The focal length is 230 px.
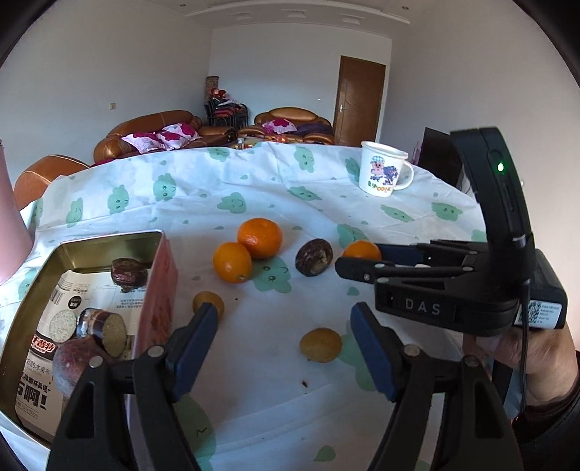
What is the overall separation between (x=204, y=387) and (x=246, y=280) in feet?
0.352

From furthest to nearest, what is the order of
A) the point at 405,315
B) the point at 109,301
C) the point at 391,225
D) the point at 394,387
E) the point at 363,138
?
the point at 363,138 > the point at 391,225 > the point at 109,301 > the point at 405,315 > the point at 394,387

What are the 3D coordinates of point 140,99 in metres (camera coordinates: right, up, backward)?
(-2.033, 1.922, -2.167)

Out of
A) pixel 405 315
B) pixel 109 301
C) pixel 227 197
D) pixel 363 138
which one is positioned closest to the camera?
pixel 405 315

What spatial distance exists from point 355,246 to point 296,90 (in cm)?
447.1

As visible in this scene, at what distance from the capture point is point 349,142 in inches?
161.91

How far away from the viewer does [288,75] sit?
352.7cm

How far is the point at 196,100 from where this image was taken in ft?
11.362

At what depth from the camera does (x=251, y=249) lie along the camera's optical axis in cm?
21.9

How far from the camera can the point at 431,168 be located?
65.62 inches

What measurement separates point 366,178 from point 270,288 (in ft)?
1.076

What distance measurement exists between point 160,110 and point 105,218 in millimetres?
3472

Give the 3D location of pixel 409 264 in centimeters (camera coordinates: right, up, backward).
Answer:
(10.7, -2.5, -17.9)

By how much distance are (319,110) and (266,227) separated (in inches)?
172.68

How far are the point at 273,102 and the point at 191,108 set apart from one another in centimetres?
156.5

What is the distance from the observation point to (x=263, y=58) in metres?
3.357

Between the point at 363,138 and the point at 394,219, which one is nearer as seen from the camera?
the point at 394,219

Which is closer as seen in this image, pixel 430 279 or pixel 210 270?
pixel 430 279

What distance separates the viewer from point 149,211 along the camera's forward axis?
301 millimetres

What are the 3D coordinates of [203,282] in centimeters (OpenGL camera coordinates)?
(-8.1, -4.4, -19.9)

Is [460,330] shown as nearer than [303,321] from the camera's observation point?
Yes

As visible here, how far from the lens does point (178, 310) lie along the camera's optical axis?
0.168 meters

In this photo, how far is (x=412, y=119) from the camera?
2.638 m
